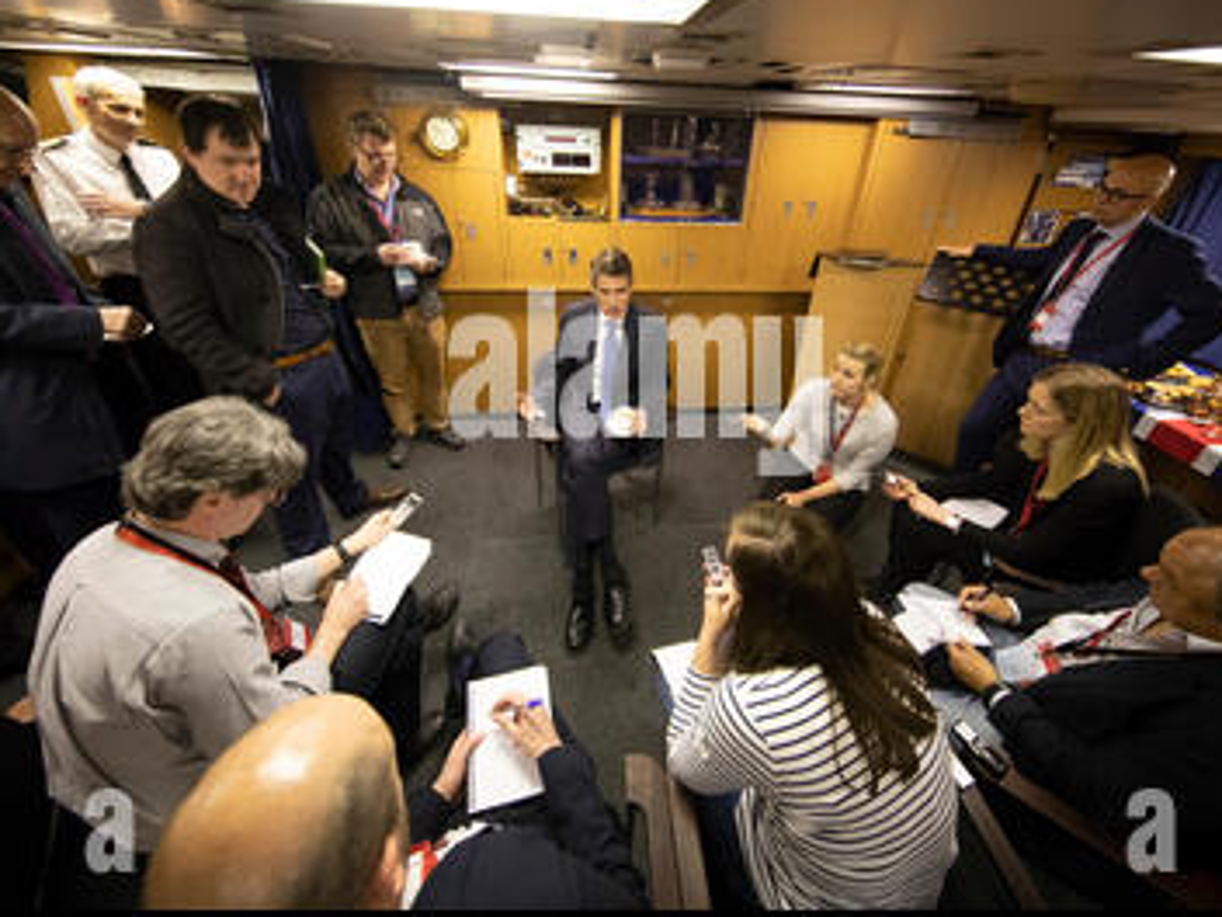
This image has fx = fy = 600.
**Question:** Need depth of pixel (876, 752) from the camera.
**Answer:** I'd say 100.3 centimeters.

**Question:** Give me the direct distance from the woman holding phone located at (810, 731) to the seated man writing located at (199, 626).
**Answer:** I'd say 105.9 centimeters.

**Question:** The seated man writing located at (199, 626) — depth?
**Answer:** Somewhere near 103.2 centimeters.

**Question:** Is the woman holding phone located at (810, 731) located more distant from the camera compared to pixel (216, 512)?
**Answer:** No.

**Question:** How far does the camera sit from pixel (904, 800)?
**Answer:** Roughly 101.6 centimeters.

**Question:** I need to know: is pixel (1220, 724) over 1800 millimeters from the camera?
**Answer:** No.

